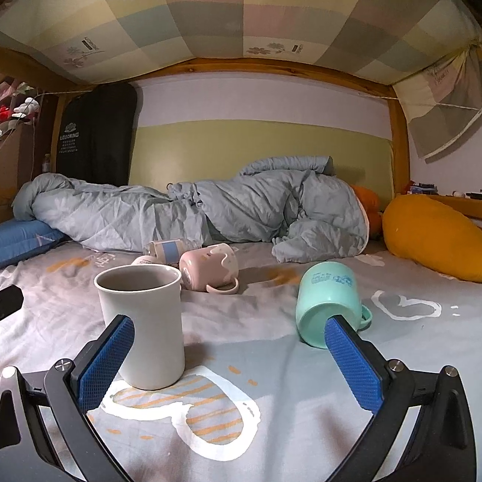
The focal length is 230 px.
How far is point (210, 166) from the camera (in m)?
1.039
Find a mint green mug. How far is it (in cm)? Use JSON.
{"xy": [327, 291], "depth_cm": 23.6}
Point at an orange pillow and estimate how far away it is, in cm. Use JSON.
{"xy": [422, 230], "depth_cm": 51.2}
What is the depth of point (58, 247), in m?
0.671
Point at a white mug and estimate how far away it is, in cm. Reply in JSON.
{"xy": [144, 293], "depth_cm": 16.5}
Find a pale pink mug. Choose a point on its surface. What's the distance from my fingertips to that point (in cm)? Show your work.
Where the fingertips would meet: at (231, 312), depth ≈ 12.9 cm
Pale pink mug: at (210, 268), depth ≈ 40.3 cm
Ahead = object depth − fingertip depth = 40.3 − 12.9 = 27.4 cm
Right of the fingertips ≈ -3.5 cm
Down from the fingertips ≈ -0.3 cm
Distance = √(ahead² + right² + down²) = √(27.4² + (-3.5)² + (-0.3)²) = 27.6 cm
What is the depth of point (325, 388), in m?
0.174
